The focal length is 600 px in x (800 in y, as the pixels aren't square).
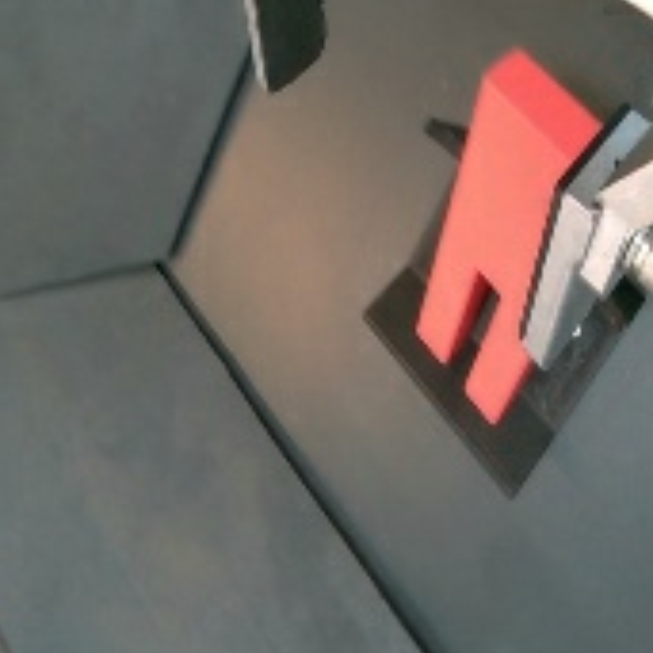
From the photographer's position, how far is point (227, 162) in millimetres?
462

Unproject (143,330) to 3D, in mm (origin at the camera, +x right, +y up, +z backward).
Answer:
(-146, -2, -492)

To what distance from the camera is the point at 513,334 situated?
0.29 metres

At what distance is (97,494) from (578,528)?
0.33m

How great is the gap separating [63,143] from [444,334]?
309 mm

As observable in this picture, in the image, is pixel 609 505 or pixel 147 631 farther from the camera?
pixel 147 631

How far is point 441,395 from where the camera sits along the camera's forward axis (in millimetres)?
346

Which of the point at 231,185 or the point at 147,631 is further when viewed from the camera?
the point at 231,185

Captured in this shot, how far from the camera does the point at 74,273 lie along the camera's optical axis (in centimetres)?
50.5

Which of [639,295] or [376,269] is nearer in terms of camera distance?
[639,295]

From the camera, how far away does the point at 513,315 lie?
280 millimetres

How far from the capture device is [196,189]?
484 mm

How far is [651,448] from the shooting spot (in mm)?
315

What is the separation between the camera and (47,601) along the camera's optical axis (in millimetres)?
426

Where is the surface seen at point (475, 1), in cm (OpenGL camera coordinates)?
(8.9, 14.5, -34.2)

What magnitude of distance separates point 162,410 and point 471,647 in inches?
10.12

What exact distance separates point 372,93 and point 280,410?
0.620 ft

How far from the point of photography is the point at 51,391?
477 millimetres

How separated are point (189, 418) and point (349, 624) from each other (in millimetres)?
165

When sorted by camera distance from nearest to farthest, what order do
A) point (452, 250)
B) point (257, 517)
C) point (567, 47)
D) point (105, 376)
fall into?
point (452, 250)
point (567, 47)
point (257, 517)
point (105, 376)

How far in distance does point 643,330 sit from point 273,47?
0.821 ft

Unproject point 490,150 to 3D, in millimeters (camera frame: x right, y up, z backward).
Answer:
(70, 56, -246)

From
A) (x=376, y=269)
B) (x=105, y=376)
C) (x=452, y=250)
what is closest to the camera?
(x=452, y=250)
